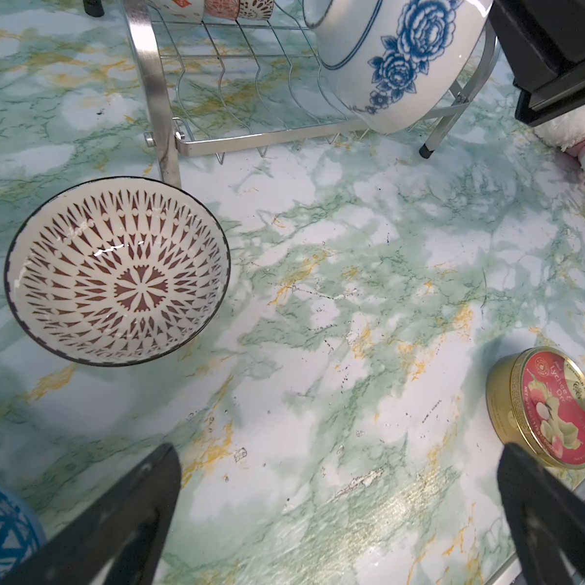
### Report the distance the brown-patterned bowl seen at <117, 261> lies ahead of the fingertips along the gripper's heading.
15.1 centimeters in the pointing direction.

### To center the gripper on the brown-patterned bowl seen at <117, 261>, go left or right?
Left, no doubt.

